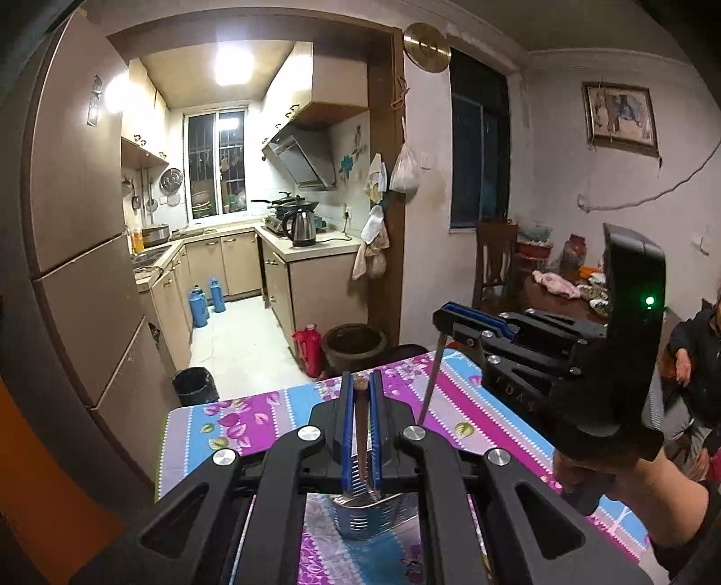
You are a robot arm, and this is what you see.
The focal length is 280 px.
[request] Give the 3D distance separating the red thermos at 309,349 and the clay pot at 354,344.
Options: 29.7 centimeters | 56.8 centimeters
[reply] 29.7 centimeters
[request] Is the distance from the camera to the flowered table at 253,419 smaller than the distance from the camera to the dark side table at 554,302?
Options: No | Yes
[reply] Yes
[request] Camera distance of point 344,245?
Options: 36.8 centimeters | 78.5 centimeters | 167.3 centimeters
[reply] 167.3 centimeters
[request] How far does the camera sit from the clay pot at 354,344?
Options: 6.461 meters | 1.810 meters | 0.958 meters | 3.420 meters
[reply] 1.810 meters
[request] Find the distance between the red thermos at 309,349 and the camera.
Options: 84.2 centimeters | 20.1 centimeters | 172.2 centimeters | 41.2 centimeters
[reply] 172.2 centimeters
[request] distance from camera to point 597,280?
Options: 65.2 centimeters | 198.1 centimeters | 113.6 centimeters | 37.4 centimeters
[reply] 113.6 centimeters
